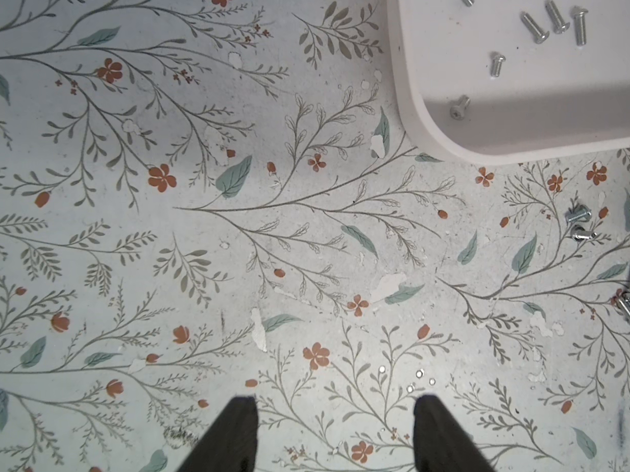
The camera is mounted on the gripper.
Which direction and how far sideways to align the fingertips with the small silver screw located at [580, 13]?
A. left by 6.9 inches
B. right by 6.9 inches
B
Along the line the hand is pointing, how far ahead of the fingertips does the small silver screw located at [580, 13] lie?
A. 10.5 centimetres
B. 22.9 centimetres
B
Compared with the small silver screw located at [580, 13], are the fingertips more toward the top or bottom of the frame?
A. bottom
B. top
A
